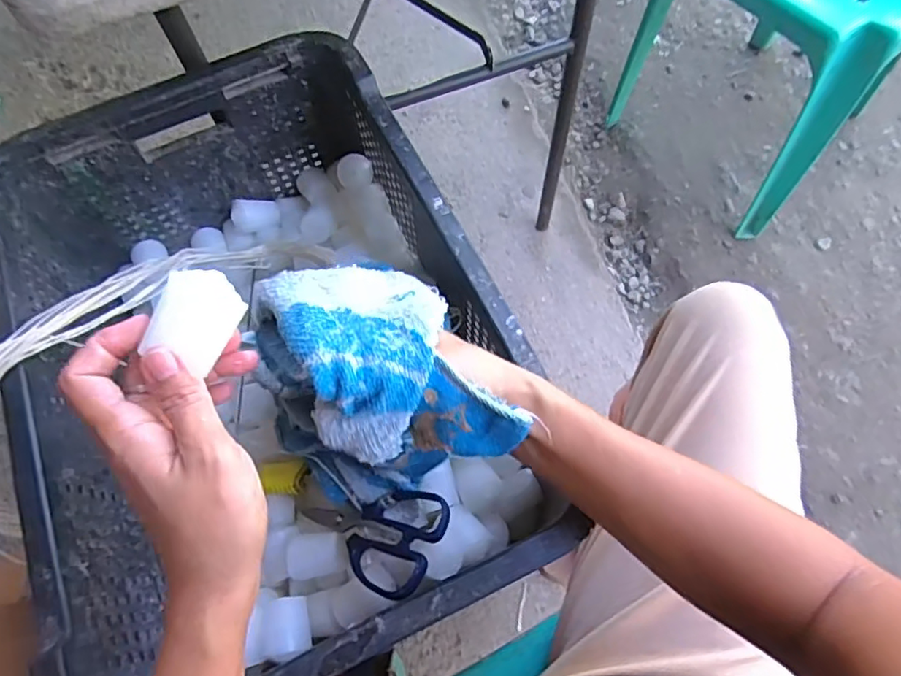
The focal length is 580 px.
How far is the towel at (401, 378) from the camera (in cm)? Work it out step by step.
Edge pixels: (282, 271), (432, 469)
Actual size ≈ 14.6 cm
Size in the image = √((432 - 282)² + (469 - 271)²) = 248 px
Depth = focal length · actual size / size in the image = 580 · 14.6 / 248 = 34.1 cm
